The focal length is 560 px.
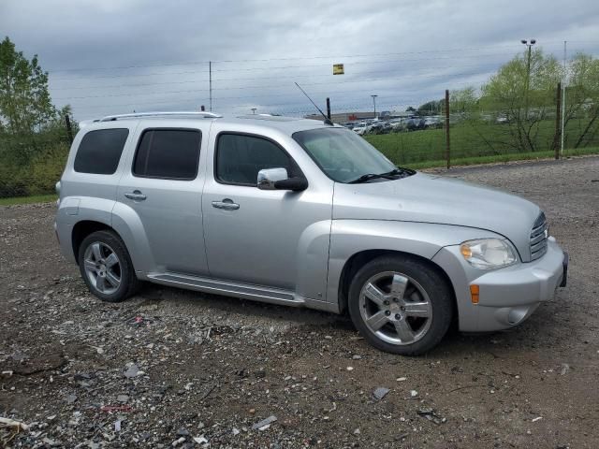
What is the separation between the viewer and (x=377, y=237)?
411 cm

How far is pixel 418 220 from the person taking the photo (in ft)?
13.3

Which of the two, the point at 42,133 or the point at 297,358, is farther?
the point at 42,133

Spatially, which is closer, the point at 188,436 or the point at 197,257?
the point at 188,436

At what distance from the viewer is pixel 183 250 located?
5.10 m

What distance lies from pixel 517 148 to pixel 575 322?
57.2ft

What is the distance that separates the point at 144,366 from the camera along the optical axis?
4230 millimetres

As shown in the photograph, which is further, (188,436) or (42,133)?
(42,133)

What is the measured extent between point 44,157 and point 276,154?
47.6 feet

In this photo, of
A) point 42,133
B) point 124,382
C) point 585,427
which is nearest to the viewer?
point 585,427

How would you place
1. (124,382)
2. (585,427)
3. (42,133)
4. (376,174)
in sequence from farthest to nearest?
1. (42,133)
2. (376,174)
3. (124,382)
4. (585,427)

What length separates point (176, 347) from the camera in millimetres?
4562

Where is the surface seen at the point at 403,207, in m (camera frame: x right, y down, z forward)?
(0.77, -0.13, 4.14)

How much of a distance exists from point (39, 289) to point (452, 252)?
473 centimetres

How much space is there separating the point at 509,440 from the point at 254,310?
273 cm

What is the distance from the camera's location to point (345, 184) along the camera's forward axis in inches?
176

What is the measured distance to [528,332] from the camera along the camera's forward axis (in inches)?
178

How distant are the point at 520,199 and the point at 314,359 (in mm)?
2149

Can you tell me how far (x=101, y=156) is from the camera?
224 inches

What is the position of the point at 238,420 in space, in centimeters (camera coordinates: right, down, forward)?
(-37, 120, 345)

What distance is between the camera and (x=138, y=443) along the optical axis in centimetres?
325

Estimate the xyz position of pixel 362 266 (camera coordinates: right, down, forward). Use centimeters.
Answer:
(49, 32, 435)

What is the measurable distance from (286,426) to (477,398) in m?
1.22
